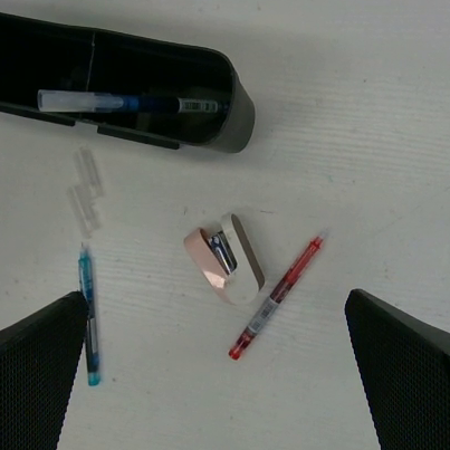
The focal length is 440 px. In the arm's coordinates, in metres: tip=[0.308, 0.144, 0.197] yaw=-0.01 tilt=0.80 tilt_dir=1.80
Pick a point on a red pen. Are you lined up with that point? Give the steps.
Red pen: pixel (258, 323)
Spot straight below the gripper: (280, 234)
Error right in the image ≈ -0.015 m
Error up in the image ≈ -0.068 m
Image right, in the arm's axes = (cos(yaw), sin(yaw)) = (cos(-0.01), sin(-0.01)) = (1.000, -0.010)
Image up, in the arm's axes = (-sin(yaw), cos(yaw)) = (0.010, 1.000)
Move = error right * image right + error up * image up = -0.015 * (1.000, -0.010) + (-0.068) * (0.010, 1.000) = (-0.016, -0.068) m
Goal = tip + move = (0.308, 0.144) + (-0.016, -0.068) = (0.292, 0.076) m
Length of the move = sqrt((-0.016)^2 + (-0.068)^2) = 0.070 m
Lined up (within 0.02 m)? 0.070 >= 0.02, so no
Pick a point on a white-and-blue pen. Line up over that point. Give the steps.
White-and-blue pen: pixel (84, 261)
Spot straight below the gripper: (280, 234)
Error right in the image ≈ -0.163 m
Error up in the image ≈ -0.027 m
Image right, in the arm's axes = (cos(yaw), sin(yaw)) = (cos(-0.01), sin(-0.01)) = (1.000, -0.010)
Image up, in the arm's axes = (-sin(yaw), cos(yaw)) = (0.010, 1.000)
Move = error right * image right + error up * image up = -0.163 * (1.000, -0.010) + (-0.027) * (0.010, 1.000) = (-0.163, -0.025) m
Goal = tip + move = (0.308, 0.144) + (-0.163, -0.025) = (0.145, 0.119) m
Length of the move = sqrt((-0.163)^2 + (-0.025)^2) = 0.165 m
Lined up before the move (within 0.02 m)? 0.165 >= 0.02, so no
